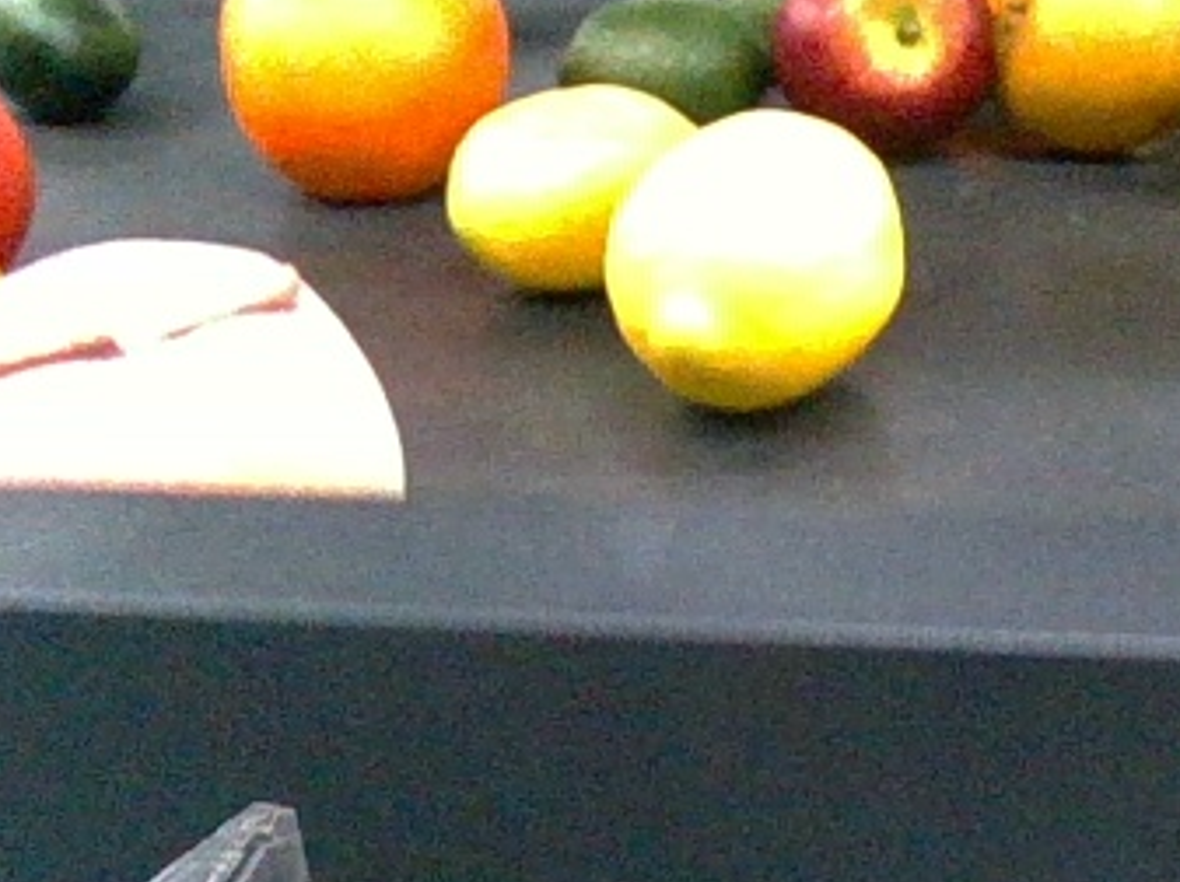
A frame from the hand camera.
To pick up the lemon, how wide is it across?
0.079 m
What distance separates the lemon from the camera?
0.322 m
